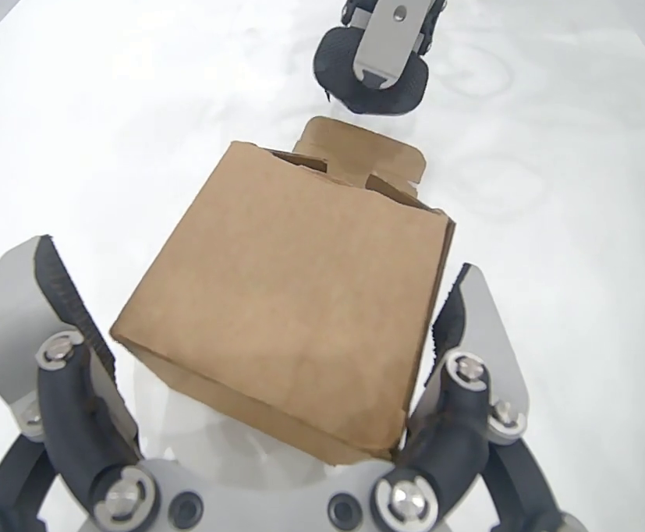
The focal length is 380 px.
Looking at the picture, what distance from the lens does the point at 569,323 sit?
0.21 meters

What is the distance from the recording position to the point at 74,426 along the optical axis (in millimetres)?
65

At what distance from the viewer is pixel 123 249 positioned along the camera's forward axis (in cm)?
19.1

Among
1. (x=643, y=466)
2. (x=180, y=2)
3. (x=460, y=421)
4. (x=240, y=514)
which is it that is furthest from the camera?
(x=180, y=2)

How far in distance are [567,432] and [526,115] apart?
0.22m

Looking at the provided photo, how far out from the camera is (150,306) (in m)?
0.10

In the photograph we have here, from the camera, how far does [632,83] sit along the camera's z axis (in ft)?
1.12

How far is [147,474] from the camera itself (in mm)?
58

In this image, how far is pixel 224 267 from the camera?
10.7cm

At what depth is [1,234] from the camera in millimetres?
182

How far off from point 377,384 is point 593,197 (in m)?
0.24

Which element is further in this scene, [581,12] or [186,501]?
[581,12]

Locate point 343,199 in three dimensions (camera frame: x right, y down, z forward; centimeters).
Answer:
(0.7, -2.2, 12.7)

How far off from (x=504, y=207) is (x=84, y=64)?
317mm

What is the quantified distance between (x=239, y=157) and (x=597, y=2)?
502 mm

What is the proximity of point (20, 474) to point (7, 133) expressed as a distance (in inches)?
9.67

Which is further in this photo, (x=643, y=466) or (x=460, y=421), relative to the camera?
(x=643, y=466)

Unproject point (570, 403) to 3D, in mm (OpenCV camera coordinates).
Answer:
(119, 66, 193)

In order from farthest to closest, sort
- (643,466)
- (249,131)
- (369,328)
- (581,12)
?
(581,12) > (249,131) > (643,466) > (369,328)

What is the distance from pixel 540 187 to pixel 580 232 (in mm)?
37

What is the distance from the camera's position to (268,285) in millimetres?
107

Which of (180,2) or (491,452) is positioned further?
(180,2)

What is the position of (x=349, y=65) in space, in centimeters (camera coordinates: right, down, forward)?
(1.4, -10.5, 19.4)
